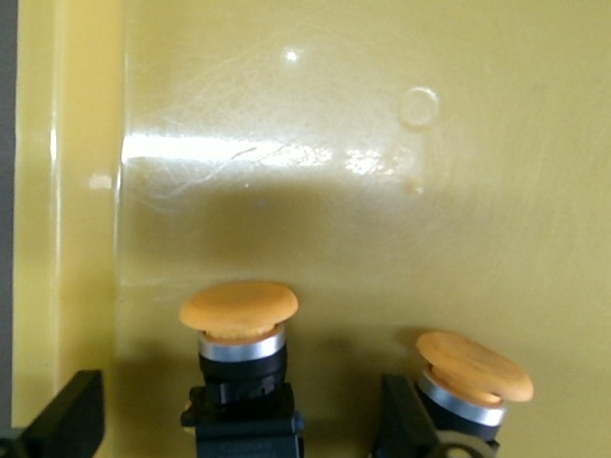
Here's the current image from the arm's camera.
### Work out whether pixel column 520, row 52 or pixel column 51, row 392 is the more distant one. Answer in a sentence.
Of pixel column 520, row 52 and pixel column 51, row 392, the more distant from the viewpoint is pixel column 520, row 52.

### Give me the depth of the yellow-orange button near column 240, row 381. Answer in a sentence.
The yellow-orange button near column 240, row 381 has a depth from the camera of 16.3 cm.

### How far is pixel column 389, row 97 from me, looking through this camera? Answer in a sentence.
From where the picture was taken, pixel column 389, row 97 is about 18.4 cm away.

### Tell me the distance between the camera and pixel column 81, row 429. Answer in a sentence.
The camera sees pixel column 81, row 429 at a depth of 13.4 cm.

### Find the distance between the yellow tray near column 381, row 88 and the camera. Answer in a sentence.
The distance between the camera and the yellow tray near column 381, row 88 comes out to 18.4 cm.

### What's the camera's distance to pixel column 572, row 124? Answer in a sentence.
From the look of it, pixel column 572, row 124 is 19.0 cm from the camera.

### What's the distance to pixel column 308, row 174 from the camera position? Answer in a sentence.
The camera sees pixel column 308, row 174 at a depth of 18.4 cm.

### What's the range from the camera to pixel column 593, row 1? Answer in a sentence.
The z-distance from the camera to pixel column 593, row 1 is 18.7 cm.

